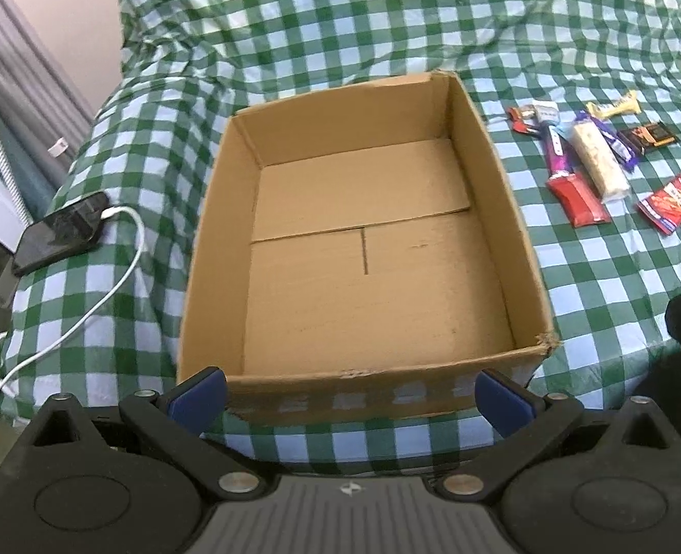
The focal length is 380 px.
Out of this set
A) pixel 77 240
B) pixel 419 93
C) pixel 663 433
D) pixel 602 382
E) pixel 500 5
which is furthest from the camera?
pixel 500 5

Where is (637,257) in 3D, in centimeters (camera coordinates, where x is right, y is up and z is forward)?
(33.1, 2.2, 33.3)

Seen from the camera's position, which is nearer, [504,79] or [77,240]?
[77,240]

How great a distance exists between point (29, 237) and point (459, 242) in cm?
50.6

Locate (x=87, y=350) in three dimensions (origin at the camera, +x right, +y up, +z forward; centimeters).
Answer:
(-23.6, -6.7, 29.4)

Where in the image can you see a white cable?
(105,298)

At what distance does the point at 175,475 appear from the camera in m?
0.058

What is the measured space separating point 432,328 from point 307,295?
13.0 centimetres

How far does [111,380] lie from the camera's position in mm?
300

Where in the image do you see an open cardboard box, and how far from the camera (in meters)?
(365, 264), 0.395 meters

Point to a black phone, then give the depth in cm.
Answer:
(61, 233), 34.0 cm

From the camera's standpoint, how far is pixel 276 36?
0.558 metres

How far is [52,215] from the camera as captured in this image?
363 millimetres

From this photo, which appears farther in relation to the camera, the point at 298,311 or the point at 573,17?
the point at 573,17

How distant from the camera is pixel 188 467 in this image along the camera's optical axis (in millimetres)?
62

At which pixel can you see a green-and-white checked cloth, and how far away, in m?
[365, 28], 0.543 m

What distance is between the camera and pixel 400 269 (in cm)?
38.1

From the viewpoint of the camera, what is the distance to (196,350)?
0.291m

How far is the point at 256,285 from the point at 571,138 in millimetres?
437

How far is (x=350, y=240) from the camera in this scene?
41.4cm

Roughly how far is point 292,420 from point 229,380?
4.26 inches
